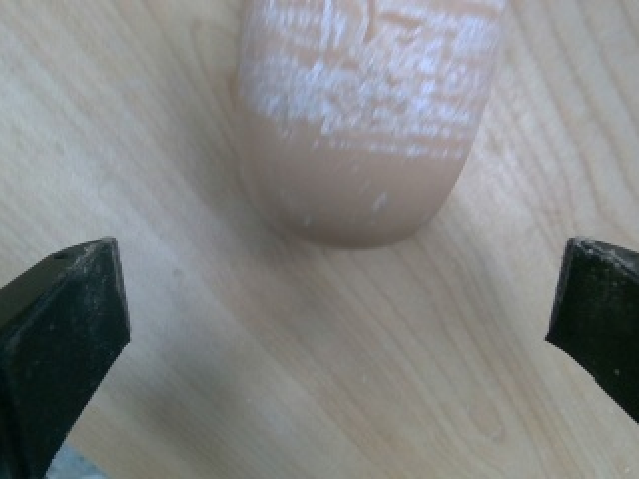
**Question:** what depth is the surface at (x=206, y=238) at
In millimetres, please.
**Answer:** 128 millimetres.

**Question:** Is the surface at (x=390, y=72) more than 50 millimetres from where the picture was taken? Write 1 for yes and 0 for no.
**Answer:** 1

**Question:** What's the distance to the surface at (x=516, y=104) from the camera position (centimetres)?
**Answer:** 11.7 centimetres.

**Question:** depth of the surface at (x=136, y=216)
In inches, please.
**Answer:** 4.9 inches.

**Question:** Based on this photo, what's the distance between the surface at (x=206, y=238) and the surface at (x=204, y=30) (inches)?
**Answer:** 2.2 inches.

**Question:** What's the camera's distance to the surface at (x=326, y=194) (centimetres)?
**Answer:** 9.9 centimetres.

